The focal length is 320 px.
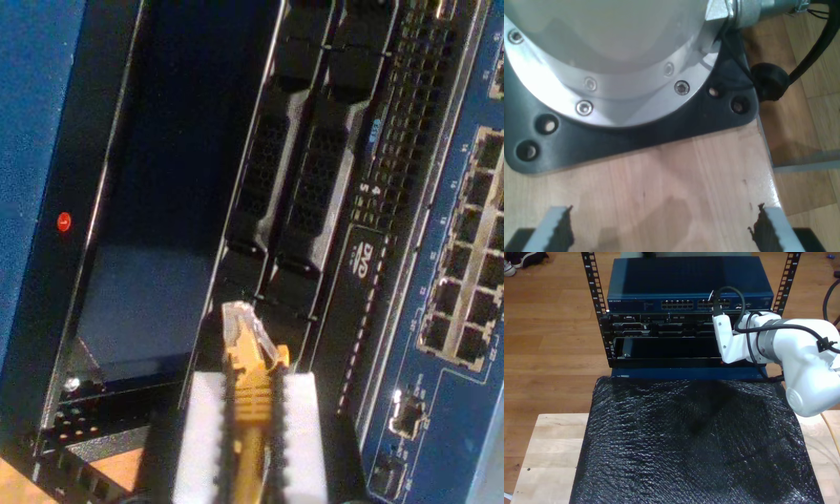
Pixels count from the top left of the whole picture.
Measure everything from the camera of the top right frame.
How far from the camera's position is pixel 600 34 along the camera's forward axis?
0.079 metres

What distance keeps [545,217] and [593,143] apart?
0.202 feet

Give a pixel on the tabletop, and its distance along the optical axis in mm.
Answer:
(677, 178), 192 mm

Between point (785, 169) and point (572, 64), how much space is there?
0.629 metres

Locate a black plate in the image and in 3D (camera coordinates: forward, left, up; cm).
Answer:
[662, 131], at (16.9, 0.5, -0.2)

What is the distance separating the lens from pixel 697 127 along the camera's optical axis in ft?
0.635

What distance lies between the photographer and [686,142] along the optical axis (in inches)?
7.70

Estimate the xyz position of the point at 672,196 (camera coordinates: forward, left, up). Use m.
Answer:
(0.190, 0.000, -0.040)

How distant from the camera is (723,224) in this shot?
191 millimetres

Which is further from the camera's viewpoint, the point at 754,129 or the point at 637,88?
the point at 754,129

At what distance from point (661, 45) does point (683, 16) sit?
1.3 centimetres

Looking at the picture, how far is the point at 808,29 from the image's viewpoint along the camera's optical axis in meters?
1.052

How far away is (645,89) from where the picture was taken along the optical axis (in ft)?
0.419

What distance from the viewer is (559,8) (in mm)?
68

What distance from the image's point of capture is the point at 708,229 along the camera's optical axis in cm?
18.9

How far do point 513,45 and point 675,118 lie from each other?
0.087m

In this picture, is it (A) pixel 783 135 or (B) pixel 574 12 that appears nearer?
(B) pixel 574 12

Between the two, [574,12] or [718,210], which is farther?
[718,210]

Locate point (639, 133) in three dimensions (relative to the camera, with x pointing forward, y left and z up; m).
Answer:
(0.168, 0.017, -0.002)
